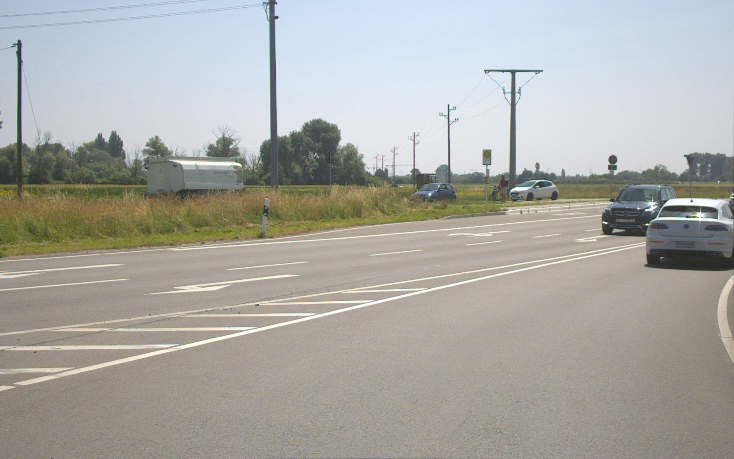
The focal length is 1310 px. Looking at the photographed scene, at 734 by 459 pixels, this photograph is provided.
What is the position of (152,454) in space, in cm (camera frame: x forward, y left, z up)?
(756, 122, -132)

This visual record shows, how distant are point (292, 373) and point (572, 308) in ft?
24.9

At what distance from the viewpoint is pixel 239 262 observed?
24.7 m

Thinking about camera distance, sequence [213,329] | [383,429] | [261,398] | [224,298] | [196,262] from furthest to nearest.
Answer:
[196,262] → [224,298] → [213,329] → [261,398] → [383,429]

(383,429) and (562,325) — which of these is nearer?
(383,429)

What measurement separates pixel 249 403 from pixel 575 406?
8.00 feet

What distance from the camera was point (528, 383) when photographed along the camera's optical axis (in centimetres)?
1082

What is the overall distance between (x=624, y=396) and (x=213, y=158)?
189ft

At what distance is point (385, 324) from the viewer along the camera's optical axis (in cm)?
1493

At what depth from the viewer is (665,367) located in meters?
12.3

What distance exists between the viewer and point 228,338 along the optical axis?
12993 millimetres

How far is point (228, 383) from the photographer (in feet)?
33.6

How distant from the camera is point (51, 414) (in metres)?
8.63

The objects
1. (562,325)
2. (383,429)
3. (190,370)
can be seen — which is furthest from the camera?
(562,325)

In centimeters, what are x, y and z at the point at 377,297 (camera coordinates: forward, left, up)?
(1842, -18, -101)

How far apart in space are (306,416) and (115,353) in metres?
3.27

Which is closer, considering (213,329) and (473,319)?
(213,329)

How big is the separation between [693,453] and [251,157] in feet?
205

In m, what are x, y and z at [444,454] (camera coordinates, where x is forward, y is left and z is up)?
(7.85, -0.48, -1.37)

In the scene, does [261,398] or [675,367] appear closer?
[261,398]

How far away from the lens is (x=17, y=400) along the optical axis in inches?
363

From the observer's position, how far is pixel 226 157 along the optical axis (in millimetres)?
67828

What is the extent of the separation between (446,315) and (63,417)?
806 centimetres
